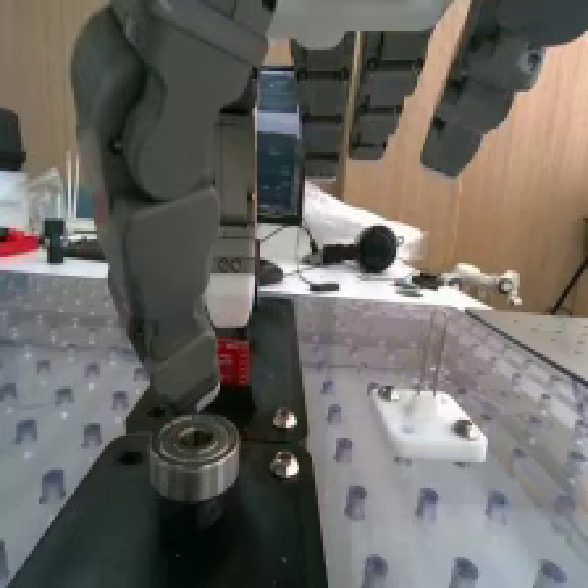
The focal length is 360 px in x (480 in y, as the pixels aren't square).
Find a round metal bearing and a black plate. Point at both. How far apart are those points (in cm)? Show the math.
Round metal bearing: at (195, 458), depth ≈ 9.0 cm
Black plate: at (250, 526), depth ≈ 9.5 cm
Gap across the image ≈ 2.0 cm
Depth gap = 9.5 − 9.0 = 0.5 cm
Distance = √(gap across the image² + depth gap²) = √(2.0² + 0.5²) = 2.1 cm
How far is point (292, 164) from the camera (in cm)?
96.9
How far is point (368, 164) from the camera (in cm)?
248.7
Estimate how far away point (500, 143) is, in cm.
259.6
